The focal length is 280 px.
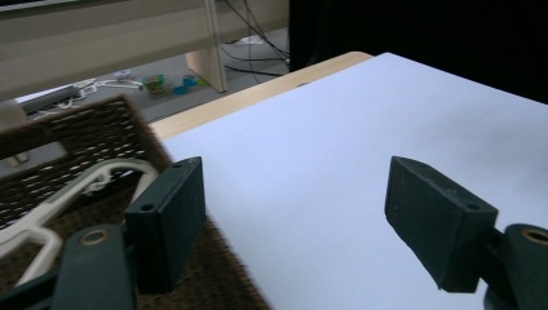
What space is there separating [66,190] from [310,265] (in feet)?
0.882

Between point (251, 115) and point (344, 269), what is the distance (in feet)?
1.022

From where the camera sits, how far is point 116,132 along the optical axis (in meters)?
0.348

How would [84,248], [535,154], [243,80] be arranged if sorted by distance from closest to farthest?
1. [84,248]
2. [535,154]
3. [243,80]

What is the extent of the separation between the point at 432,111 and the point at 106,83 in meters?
2.355

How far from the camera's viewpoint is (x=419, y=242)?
83 mm

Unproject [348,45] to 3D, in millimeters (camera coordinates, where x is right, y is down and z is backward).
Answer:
(393, -583, -1487)

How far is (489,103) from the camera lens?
503 mm

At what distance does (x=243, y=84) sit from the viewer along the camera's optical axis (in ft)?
6.604

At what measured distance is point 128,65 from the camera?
1576 millimetres

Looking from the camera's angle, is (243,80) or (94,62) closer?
(94,62)

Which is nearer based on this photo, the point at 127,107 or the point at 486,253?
the point at 486,253

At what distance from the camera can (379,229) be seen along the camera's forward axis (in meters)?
0.316

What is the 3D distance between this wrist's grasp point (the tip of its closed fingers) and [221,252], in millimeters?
101

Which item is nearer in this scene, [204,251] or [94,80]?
[204,251]

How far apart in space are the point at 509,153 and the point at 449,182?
0.438m

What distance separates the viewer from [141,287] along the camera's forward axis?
2.82 inches

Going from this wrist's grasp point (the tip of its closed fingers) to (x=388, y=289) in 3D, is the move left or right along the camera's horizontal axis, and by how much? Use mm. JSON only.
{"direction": "right", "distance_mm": 99}

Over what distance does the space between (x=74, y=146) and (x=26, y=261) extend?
0.426ft

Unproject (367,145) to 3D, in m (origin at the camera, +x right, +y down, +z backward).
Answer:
(0.143, -0.015, -0.429)

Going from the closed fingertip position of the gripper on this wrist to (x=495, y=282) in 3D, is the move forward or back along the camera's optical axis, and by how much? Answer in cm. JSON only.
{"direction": "back", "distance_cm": 5.0}

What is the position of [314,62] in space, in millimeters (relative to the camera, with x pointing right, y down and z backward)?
(236, -544, -1642)

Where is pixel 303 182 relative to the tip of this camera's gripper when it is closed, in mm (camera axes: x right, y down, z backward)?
(29, 29, -262)

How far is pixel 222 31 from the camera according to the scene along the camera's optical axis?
5.734 ft

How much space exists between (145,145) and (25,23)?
1460 mm

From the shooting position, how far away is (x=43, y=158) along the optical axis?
4.968ft

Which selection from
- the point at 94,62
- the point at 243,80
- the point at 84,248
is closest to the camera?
the point at 84,248
